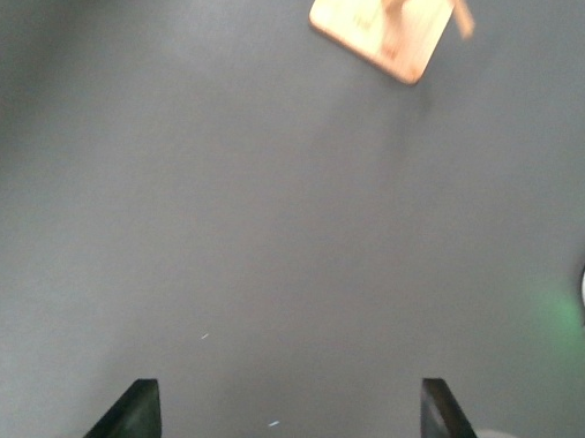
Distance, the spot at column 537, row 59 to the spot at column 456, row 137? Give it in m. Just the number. 0.160
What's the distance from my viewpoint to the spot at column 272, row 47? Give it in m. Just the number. 0.553
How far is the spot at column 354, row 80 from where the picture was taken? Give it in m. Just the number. 0.571
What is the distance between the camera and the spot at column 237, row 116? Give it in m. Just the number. 0.553
